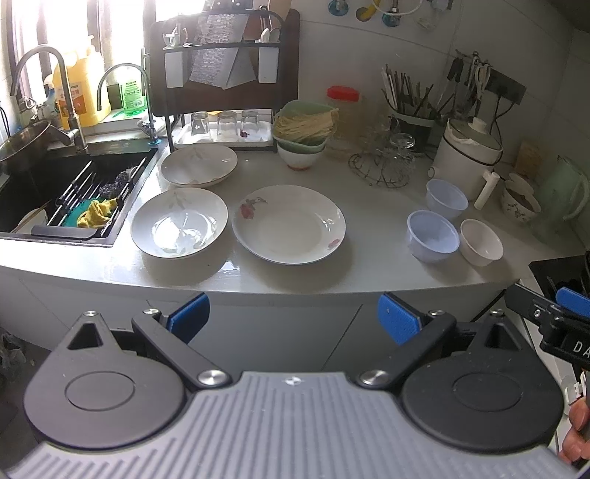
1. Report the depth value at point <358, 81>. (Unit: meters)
approximately 0.722 meters
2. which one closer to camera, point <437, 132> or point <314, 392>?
point <314, 392>
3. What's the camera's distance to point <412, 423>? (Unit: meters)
approximately 0.042 meters
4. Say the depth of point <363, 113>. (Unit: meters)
approximately 0.692 meters
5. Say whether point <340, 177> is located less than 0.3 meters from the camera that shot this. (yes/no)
no
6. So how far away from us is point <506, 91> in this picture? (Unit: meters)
approximately 0.703 meters
